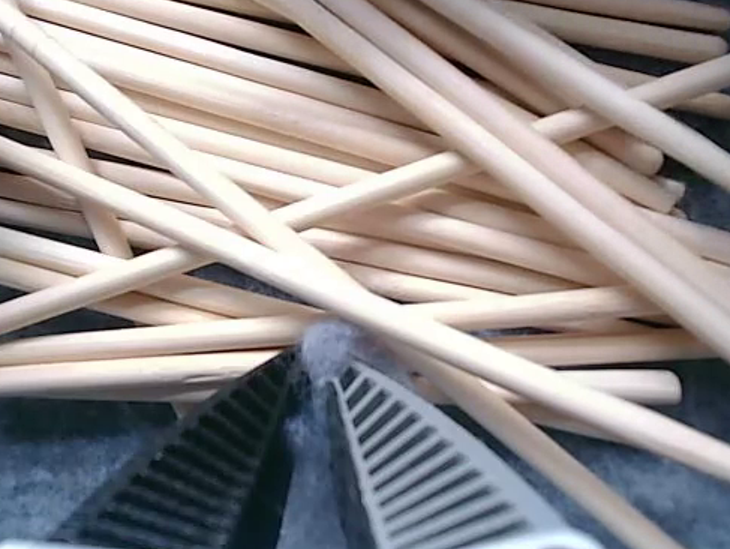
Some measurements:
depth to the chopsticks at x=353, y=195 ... 12.4 cm
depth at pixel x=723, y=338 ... 10.6 cm
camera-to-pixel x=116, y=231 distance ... 13.4 cm
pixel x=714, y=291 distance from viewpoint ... 10.9 cm
